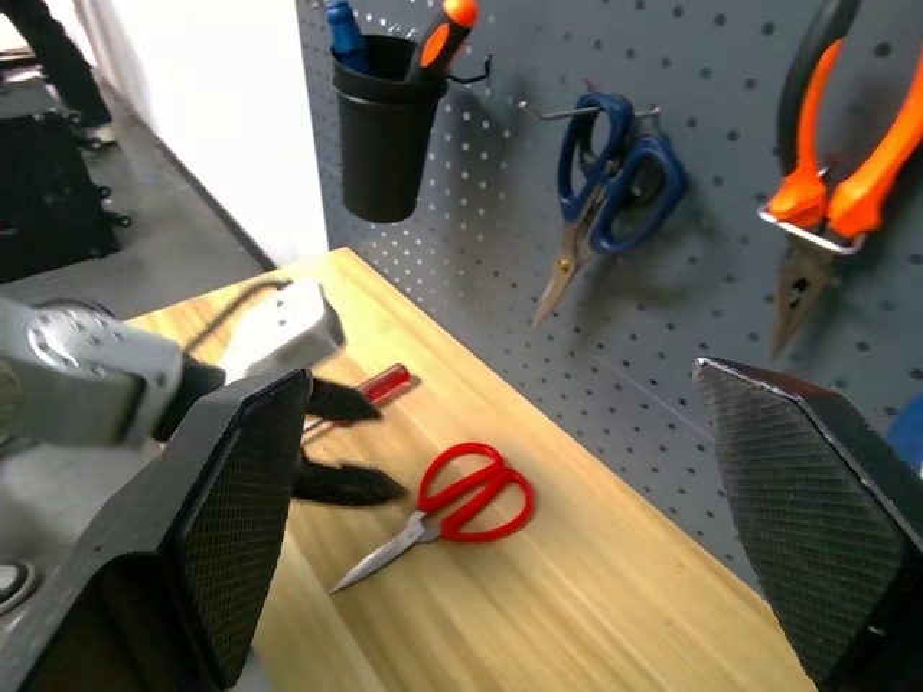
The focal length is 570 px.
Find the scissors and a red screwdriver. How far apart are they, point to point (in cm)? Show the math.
Scissors: pixel (495, 476), depth ≈ 45.9 cm
Red screwdriver: pixel (440, 42), depth ≈ 34.8 cm
Gap across the image ≈ 29.6 cm
Depth gap = 45.9 − 34.8 = 11.1 cm
Distance = √(gap across the image² + depth gap²) = √(29.6² + 11.1²) = 31.6 cm
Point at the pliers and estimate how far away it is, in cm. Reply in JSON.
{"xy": [825, 222], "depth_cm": 23.7}
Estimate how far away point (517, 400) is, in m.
0.529
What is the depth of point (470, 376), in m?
0.553
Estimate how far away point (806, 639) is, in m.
0.073
